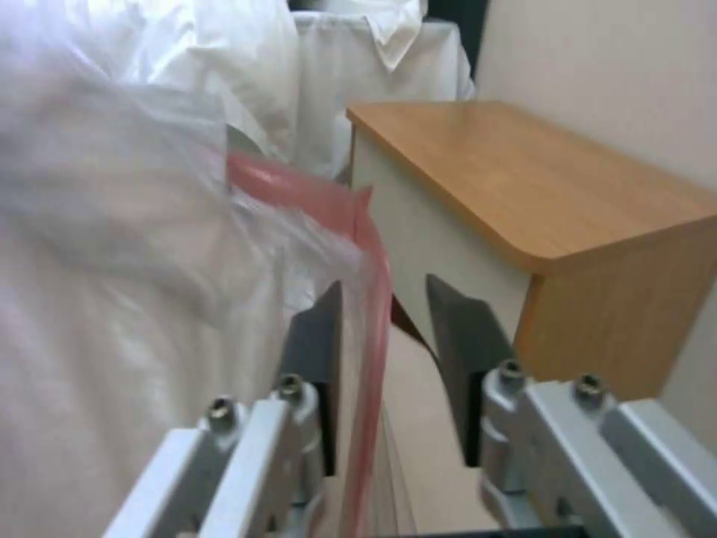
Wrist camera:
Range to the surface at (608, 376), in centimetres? 41.7 centimetres
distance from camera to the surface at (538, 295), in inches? 11.8 inches
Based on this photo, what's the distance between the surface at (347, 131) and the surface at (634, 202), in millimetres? 444 millimetres
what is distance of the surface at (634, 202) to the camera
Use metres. 0.383 metres
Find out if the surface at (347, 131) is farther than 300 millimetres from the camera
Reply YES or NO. YES
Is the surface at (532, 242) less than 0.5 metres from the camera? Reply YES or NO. YES
